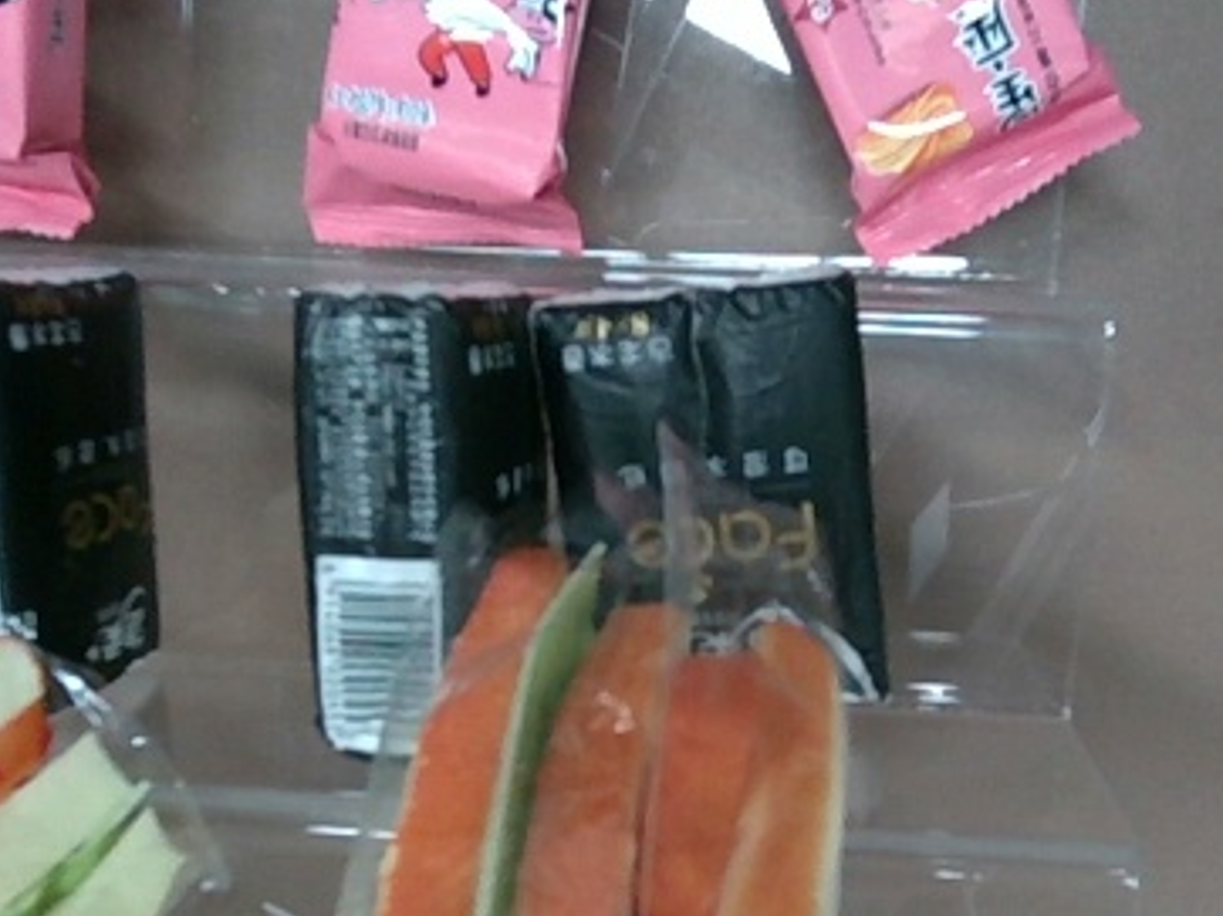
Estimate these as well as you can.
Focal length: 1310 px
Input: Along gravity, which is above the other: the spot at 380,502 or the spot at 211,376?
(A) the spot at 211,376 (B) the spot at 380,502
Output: (B)
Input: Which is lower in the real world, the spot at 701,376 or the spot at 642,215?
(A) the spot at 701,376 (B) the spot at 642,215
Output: (B)
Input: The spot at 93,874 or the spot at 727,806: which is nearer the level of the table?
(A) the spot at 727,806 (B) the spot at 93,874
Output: (B)
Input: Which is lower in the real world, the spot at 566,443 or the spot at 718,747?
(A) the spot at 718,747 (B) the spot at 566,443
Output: (B)
